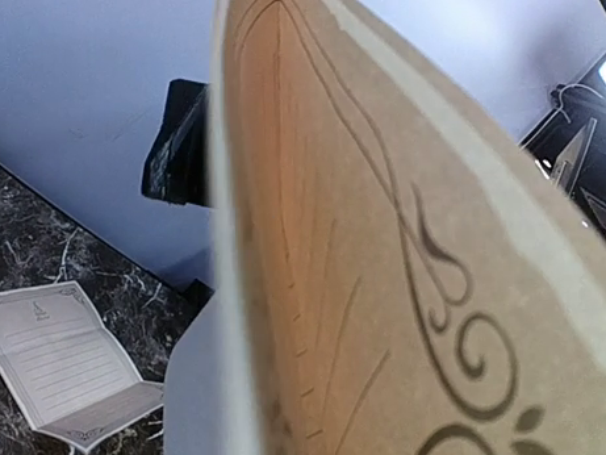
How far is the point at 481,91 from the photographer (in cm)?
71.9

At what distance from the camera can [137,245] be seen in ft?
2.553

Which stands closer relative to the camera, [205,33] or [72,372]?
[72,372]

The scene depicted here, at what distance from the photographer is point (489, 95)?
723 millimetres

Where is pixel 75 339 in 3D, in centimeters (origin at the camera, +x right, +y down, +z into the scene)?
(-28.1, 13.6, 49.6)

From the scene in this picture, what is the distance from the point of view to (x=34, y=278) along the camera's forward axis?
521mm

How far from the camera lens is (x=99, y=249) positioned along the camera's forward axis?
26.57 inches

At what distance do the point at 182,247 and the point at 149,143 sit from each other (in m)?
0.197

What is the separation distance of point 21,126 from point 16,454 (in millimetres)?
551

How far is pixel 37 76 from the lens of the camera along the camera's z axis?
63.1 centimetres

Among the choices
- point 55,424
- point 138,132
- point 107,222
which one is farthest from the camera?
point 107,222

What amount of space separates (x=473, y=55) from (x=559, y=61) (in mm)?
182

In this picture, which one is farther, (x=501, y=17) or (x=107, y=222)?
(x=107, y=222)

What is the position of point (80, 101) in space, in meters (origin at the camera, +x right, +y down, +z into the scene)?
(-0.362, -0.209, 0.660)

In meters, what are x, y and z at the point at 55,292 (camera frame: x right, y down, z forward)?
(-0.326, 0.082, 0.530)

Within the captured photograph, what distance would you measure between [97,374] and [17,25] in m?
0.568

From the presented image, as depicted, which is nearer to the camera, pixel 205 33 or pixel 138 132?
pixel 205 33

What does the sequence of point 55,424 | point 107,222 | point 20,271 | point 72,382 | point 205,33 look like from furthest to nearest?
1. point 107,222
2. point 205,33
3. point 20,271
4. point 72,382
5. point 55,424

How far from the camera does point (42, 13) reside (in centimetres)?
59.1

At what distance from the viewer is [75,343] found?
0.491m

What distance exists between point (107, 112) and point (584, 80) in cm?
84.3

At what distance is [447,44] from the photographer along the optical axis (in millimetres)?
681

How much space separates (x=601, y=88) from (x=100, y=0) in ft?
2.632
